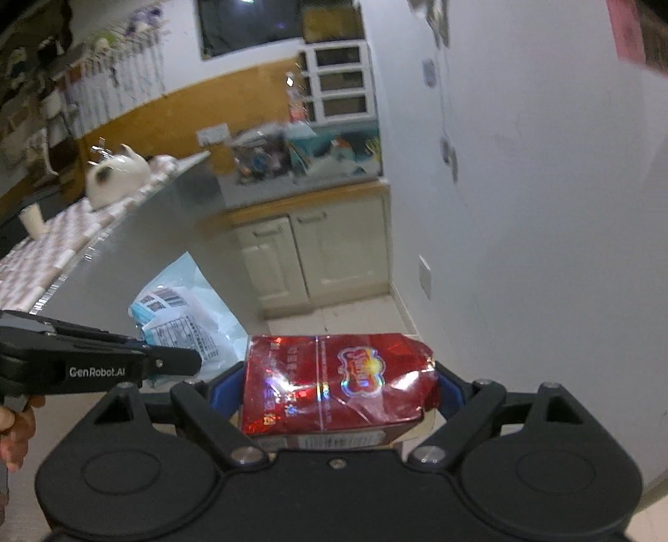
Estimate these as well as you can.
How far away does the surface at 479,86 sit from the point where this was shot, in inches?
About 14.3 inches
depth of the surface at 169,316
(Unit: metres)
About 0.201 metres
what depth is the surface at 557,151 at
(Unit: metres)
About 0.260 metres
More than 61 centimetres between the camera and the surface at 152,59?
Yes
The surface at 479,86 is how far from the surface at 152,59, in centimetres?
About 164.3 centimetres
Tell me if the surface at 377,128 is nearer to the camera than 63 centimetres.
No
